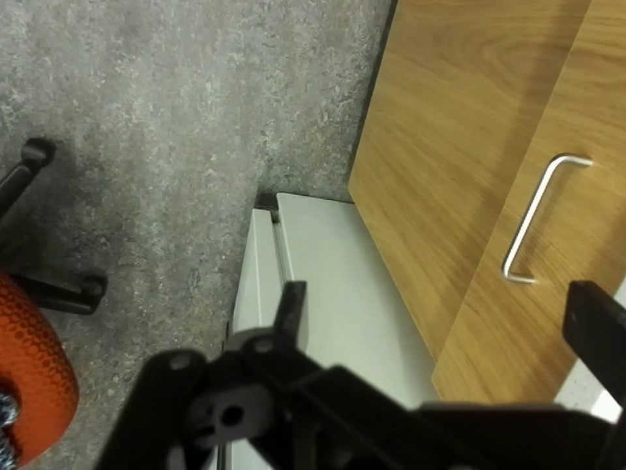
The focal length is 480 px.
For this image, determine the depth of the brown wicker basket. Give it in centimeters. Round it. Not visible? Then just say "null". null
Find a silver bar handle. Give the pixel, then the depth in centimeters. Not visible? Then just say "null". x=529, y=217, 36 cm
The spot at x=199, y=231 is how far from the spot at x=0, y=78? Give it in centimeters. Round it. Around 51 cm
